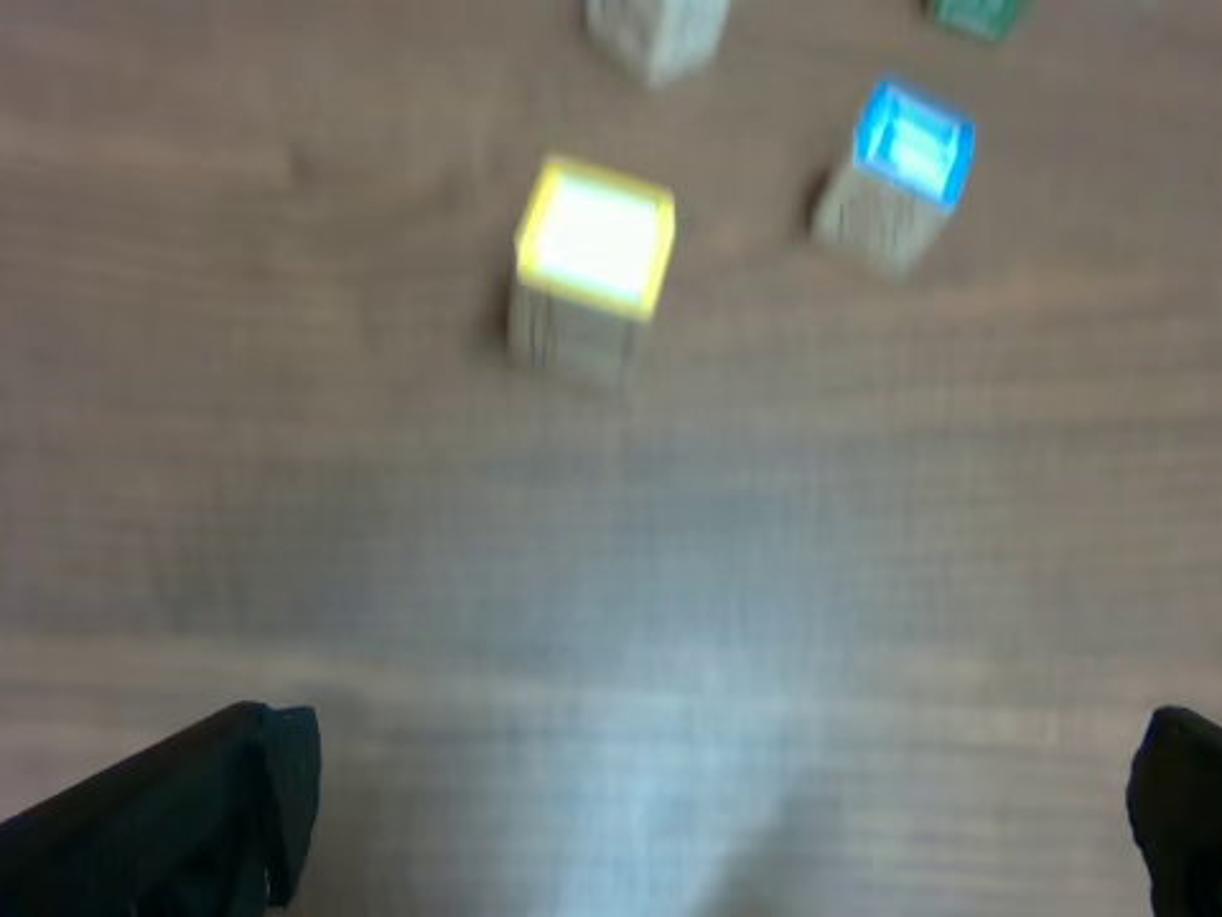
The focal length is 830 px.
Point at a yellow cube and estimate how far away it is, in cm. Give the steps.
Position in the image: (596, 227)
Edge pixels: (518, 253), (660, 292)
Span in pixels = sqrt((660 - 518)**2 + (292 - 253)**2) = 147 px
True span ~ 3.0 cm
Depth = focal length * true span / span in pixels = 830 * 3.0 / 147 = 16.9 cm
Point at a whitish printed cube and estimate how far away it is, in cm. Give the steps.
Position in the image: (889, 199)
Edge pixels: (861, 259), (938, 104)
Span in pixels = sqrt((938 - 861)**2 + (259 - 104)**2) = 173 px
True span ~ 4.5 cm
Depth = focal length * true span / span in pixels = 830 * 4.5 / 173 = 21.6 cm
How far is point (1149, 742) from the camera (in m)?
0.092
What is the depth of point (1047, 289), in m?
0.248
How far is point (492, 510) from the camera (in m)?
0.175
